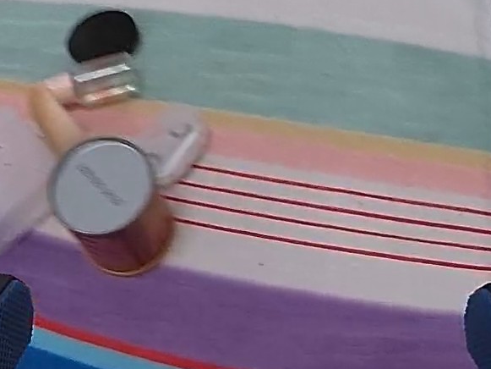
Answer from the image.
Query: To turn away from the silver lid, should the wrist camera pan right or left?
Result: right
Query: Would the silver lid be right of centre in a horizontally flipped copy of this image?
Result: yes
